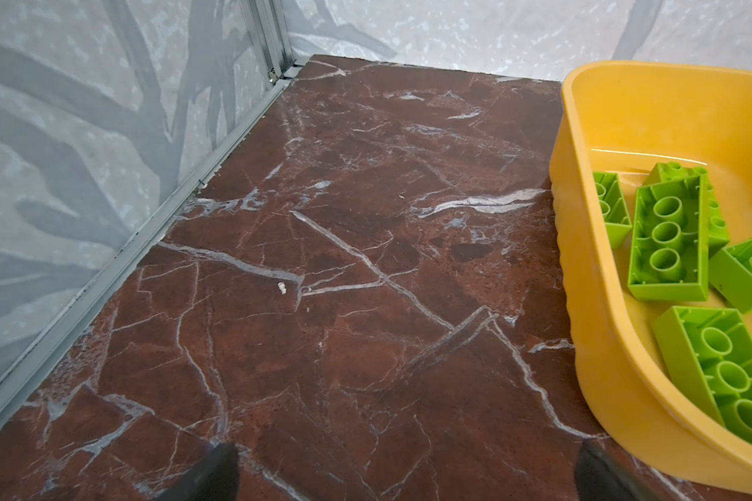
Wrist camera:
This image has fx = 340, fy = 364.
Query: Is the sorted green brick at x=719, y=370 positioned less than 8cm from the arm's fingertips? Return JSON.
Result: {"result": false}
